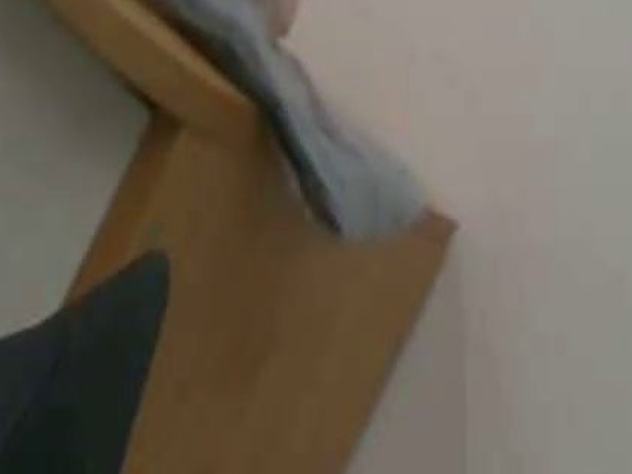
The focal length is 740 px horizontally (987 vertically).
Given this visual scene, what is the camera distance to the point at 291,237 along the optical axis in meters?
0.334

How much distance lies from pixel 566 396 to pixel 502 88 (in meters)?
0.173

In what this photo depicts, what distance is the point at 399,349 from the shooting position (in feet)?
1.779

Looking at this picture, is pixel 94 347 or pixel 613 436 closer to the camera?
pixel 94 347

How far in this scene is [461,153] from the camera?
1.777ft

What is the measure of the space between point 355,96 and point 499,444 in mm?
229

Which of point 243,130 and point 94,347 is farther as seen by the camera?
point 243,130

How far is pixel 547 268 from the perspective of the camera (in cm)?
50.8

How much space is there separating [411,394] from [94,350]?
457 mm

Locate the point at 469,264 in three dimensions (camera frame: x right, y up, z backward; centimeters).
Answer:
(11.3, -1.5, -53.3)

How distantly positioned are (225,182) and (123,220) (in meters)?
0.041

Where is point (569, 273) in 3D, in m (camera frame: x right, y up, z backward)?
(0.179, -0.019, -0.501)

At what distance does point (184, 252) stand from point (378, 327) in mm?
233

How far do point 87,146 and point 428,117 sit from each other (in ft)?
1.138

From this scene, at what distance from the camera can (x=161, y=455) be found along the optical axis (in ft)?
1.079

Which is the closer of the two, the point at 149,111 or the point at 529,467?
the point at 149,111

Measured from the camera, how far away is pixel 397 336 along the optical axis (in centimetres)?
52.6

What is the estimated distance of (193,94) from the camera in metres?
0.241

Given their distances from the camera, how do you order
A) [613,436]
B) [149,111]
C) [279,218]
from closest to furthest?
[149,111], [279,218], [613,436]

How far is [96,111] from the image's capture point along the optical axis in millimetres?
250

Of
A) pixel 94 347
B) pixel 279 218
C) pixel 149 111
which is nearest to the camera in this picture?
pixel 94 347

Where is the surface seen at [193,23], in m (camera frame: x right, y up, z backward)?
(-0.043, 0.057, -0.266)

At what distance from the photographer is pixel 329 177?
254 mm
